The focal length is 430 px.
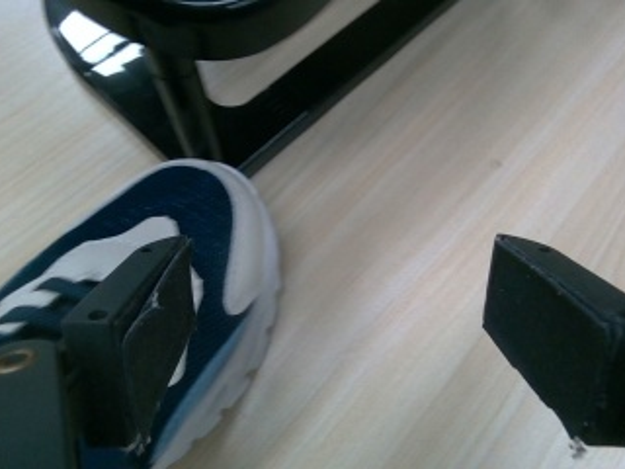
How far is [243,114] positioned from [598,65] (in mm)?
212

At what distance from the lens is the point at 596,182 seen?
223 millimetres

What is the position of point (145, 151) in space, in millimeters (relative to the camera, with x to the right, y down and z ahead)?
(-87, -43, 218)

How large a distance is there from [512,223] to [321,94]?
4.60 inches

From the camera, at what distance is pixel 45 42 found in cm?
24.2

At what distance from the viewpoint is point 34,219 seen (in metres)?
0.20

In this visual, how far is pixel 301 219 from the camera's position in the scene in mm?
208

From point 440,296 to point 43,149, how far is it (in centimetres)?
21.2

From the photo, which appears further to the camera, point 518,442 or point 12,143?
point 12,143

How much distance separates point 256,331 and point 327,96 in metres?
0.13

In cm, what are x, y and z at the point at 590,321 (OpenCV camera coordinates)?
(4.4, 1.4, 6.8)

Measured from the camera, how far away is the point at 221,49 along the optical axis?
128 millimetres

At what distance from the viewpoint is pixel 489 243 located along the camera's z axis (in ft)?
0.68

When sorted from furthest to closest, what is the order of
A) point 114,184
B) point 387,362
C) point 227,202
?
1. point 114,184
2. point 387,362
3. point 227,202

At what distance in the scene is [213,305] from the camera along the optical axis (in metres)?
0.15

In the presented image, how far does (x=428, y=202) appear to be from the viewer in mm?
214

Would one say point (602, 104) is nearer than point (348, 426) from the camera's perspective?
No

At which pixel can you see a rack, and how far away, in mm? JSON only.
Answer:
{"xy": [260, 127], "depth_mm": 213}
